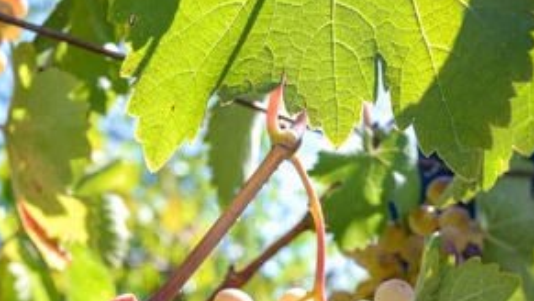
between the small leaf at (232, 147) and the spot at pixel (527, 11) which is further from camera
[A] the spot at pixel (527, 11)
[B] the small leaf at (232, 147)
[B] the small leaf at (232, 147)

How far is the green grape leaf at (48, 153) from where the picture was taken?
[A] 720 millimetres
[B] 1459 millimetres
[A] 720 millimetres

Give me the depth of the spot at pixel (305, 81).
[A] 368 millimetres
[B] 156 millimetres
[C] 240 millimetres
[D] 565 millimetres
[D] 565 millimetres

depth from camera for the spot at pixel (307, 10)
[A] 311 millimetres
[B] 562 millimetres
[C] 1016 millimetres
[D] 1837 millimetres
[B] 562 millimetres

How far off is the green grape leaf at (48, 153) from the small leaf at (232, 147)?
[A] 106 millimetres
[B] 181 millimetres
[A] 106 millimetres

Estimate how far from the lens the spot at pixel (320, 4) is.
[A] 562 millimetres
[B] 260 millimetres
[A] 562 millimetres

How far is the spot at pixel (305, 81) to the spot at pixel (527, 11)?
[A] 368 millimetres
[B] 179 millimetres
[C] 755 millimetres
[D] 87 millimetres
[D] 87 millimetres

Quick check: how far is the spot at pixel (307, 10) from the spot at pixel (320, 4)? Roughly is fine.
5 millimetres

